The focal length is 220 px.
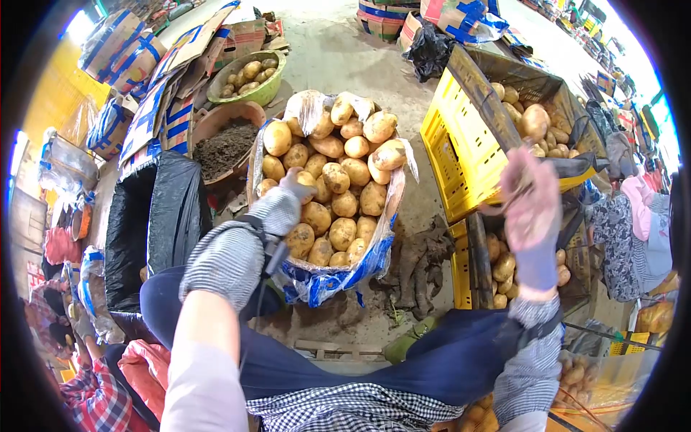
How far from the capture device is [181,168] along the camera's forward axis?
499 mm

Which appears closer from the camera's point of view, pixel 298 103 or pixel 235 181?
pixel 298 103

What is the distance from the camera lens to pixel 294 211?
0.42 metres

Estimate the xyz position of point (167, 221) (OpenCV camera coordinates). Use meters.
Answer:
(-0.476, 0.002, 0.435)

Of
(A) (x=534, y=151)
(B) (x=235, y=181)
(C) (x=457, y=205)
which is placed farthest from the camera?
(B) (x=235, y=181)

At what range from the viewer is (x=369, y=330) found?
67.2 centimetres

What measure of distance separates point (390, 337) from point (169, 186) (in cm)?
82.2

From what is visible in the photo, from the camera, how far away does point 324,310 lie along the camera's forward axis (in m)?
0.69

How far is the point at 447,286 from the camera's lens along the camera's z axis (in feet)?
2.28

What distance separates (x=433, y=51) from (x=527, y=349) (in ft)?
3.80

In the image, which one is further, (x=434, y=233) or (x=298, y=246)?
(x=434, y=233)

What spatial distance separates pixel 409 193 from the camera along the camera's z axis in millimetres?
793

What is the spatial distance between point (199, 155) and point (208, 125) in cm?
15.6

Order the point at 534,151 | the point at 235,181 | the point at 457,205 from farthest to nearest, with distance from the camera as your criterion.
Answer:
the point at 235,181
the point at 457,205
the point at 534,151

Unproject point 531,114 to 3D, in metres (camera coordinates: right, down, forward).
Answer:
(0.440, -0.257, 0.355)

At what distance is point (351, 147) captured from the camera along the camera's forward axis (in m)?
0.58

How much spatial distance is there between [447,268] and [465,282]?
90 mm

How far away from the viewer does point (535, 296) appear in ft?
0.67

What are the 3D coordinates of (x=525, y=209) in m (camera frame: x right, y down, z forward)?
(0.242, -0.015, 0.234)

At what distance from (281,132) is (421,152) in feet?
1.85

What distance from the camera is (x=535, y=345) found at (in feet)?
0.62

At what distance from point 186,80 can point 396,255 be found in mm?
1231

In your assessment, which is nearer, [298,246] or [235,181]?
[298,246]
